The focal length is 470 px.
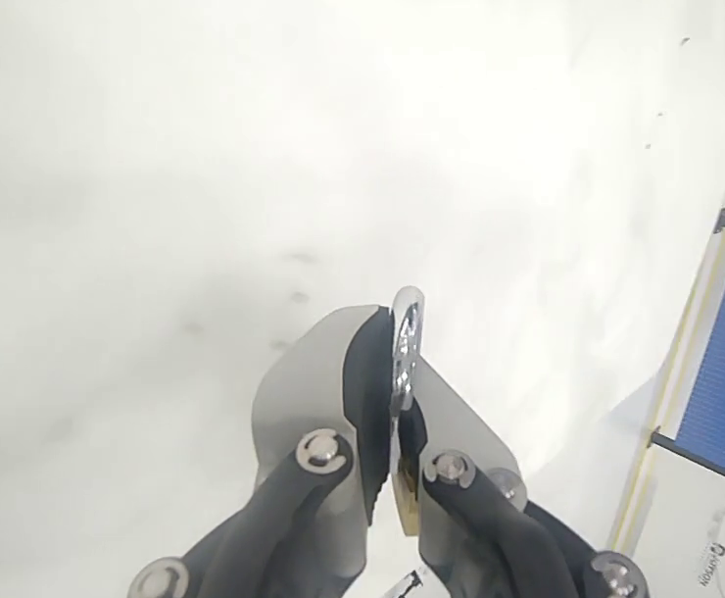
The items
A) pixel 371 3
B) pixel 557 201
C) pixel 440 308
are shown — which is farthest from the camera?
pixel 557 201

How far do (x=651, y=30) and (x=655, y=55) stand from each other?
18mm

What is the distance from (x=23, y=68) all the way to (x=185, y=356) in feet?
0.252

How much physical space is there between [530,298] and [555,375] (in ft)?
0.328

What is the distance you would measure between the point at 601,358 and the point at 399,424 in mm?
349

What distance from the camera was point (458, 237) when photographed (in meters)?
0.205

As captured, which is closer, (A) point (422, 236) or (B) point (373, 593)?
(A) point (422, 236)

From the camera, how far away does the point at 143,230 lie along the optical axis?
0.412 feet

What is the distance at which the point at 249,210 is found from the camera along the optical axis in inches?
5.58

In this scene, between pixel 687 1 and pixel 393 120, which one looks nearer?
pixel 393 120

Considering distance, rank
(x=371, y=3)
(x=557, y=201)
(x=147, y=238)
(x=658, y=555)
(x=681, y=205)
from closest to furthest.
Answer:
(x=147, y=238), (x=371, y=3), (x=557, y=201), (x=681, y=205), (x=658, y=555)

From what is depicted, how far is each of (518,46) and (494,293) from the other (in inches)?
4.27

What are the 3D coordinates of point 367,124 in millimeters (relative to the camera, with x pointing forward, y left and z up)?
(158, -2, 56)

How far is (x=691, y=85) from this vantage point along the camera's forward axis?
0.316m

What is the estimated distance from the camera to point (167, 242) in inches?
5.10

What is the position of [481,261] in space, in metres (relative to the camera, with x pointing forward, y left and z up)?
(0.222, -0.056, 0.018)

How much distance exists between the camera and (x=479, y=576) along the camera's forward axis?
70 millimetres

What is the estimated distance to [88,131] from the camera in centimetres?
11.3

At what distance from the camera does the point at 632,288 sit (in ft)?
1.233

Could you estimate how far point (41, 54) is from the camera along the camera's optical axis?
0.104 m

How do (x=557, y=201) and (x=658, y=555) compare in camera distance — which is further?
(x=658, y=555)

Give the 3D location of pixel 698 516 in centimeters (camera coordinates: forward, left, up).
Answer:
(281.6, -229.2, -146.9)
